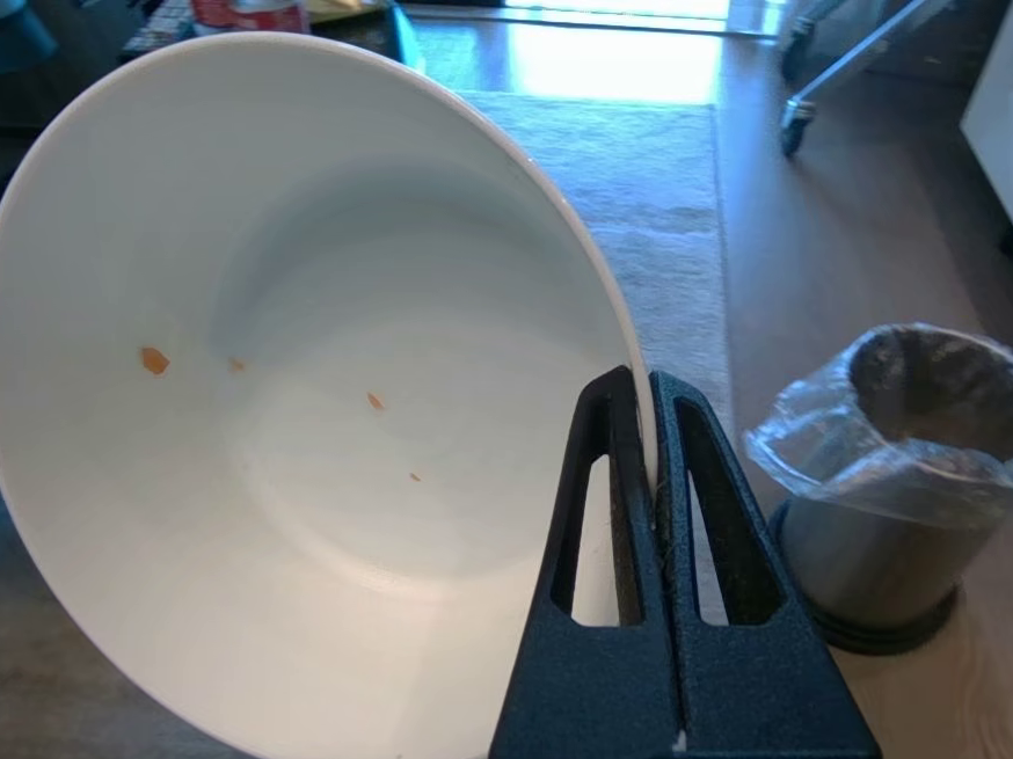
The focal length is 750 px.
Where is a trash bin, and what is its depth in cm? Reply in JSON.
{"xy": [917, 486], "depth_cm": 64.1}
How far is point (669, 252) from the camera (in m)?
1.327
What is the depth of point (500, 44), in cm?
185.6
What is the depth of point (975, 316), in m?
1.257
